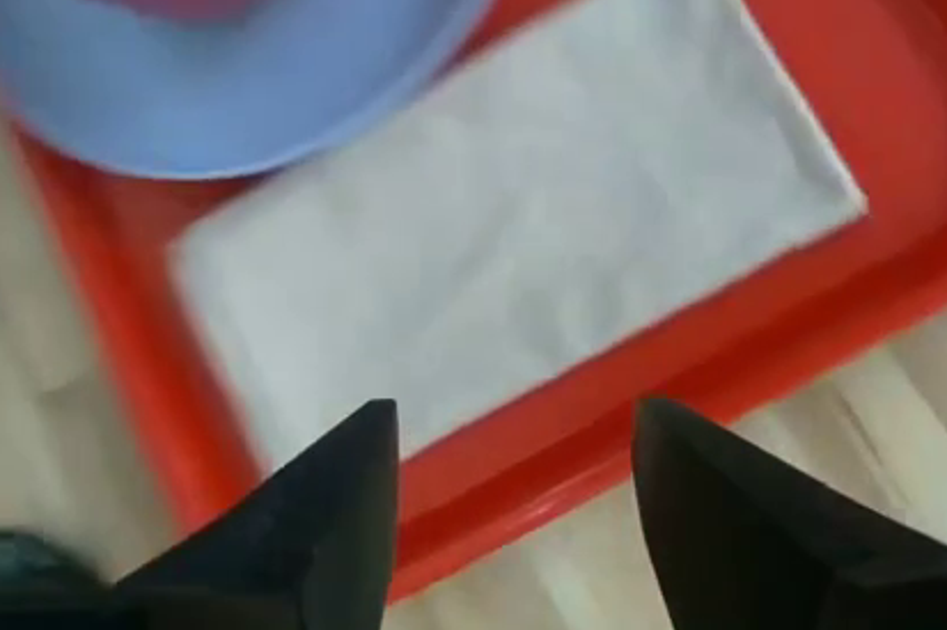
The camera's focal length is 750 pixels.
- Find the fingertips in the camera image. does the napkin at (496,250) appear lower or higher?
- higher
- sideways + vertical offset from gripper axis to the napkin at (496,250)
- right by 1.0 cm / down by 2.5 cm
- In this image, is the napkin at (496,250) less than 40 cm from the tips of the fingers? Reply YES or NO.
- YES
